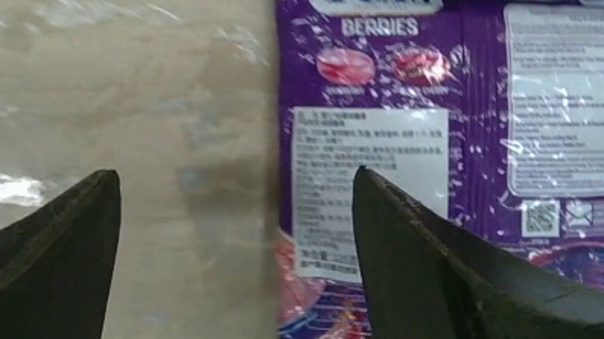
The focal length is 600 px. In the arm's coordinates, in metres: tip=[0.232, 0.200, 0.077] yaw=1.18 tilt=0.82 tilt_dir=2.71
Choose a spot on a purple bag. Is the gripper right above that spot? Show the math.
Purple bag: at (441, 180)
Going straight down, the gripper lands at: (227, 153)
Gap right in the picture ≈ 0.067 m
Gap up in the picture ≈ -0.006 m
Picture right, in the arm's axes = (cos(yaw), sin(yaw)) = (cos(1.18), sin(1.18)) = (0.381, 0.925)
Picture up, in the arm's axes = (-sin(yaw), cos(yaw)) = (-0.925, 0.381)
Move = gap right * picture right + gap up * picture up = 0.067 * (0.381, 0.925) + (-0.006) * (-0.925, 0.381) = (0.031, 0.060) m
Target = tip + move = (0.232, 0.200) + (0.031, 0.060) = (0.263, 0.260) m
Length of the move = sqrt(0.031^2 + 0.060^2) = 0.068 m
Lined up (within 0.02 m)? 0.068 >= 0.02, so no
